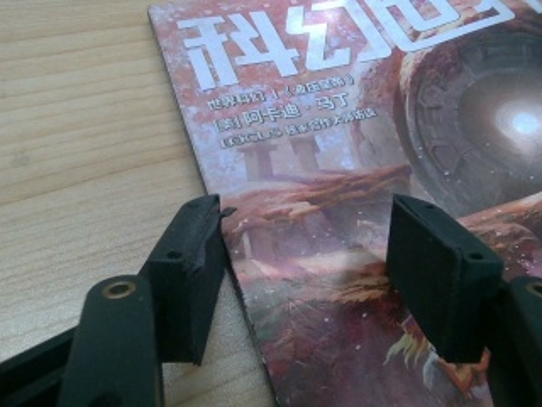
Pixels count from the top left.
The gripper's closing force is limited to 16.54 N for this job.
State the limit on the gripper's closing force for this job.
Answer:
The closing force is limited to 16.54 N.
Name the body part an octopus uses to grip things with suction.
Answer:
The suckers on its arms
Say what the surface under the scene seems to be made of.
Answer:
Light wood or wood-effect laminate
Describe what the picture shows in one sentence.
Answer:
A magazine with a colourful illustrated cover and Chinese lettering lies on a light wood-grain surface, with two black gripper fingers in front of it.
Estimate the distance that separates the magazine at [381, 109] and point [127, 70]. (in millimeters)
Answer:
104 mm
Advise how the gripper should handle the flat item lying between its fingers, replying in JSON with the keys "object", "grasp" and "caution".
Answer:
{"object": "magazine", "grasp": "pinch it gently by an edge, with one finger above and one below", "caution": "avoid creasing or tearing the cover"}
